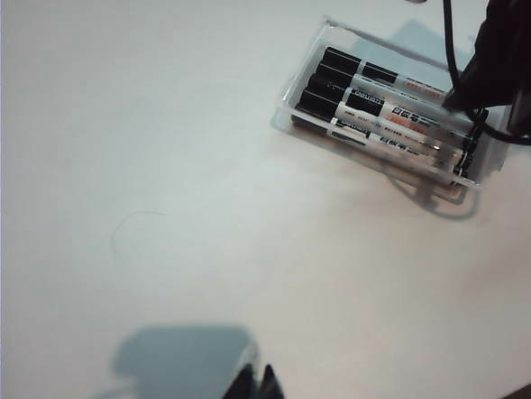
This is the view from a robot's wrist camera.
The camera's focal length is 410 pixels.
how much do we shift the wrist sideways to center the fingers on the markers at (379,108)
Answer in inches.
right 2.9

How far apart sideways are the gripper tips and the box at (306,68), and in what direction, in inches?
right 0.6

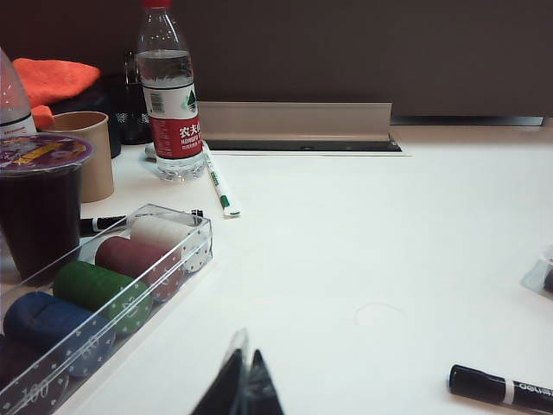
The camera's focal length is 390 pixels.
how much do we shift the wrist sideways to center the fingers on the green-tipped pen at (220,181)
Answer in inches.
left 3.0

